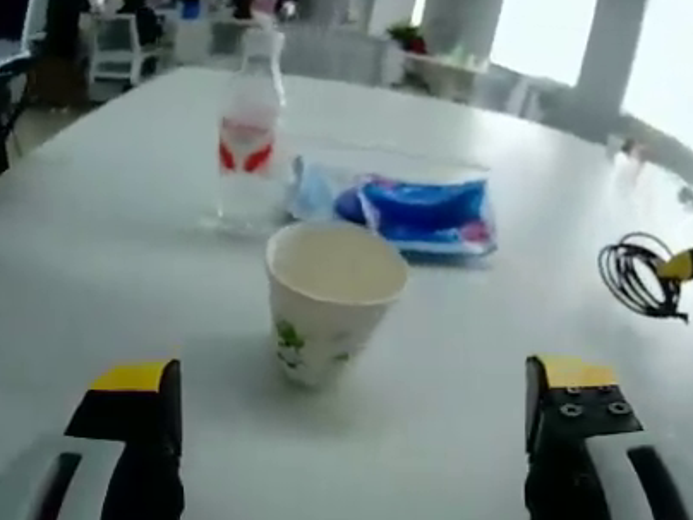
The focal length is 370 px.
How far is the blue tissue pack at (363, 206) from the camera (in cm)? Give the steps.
Real span ≈ 20.8 cm
Opposite edges: (291, 198), (492, 221)
Span in the image = sqrt((492 - 291)^2 + (221 - 198)^2) = 202 px
Distance = focal length * real span / span in the image = 370 * 20.8 / 202 = 38.1 cm
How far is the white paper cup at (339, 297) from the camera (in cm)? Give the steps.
Real span ≈ 8.1 cm
Opposite edges: (332, 223), (346, 365)
Span in the image = sqrt((346 - 332)^2 + (365 - 223)^2) = 143 px
Distance = focal length * real span / span in the image = 370 * 8.1 / 143 = 21.0 cm
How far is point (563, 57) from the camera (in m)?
2.838
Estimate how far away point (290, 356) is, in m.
0.189
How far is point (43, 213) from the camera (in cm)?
28.4
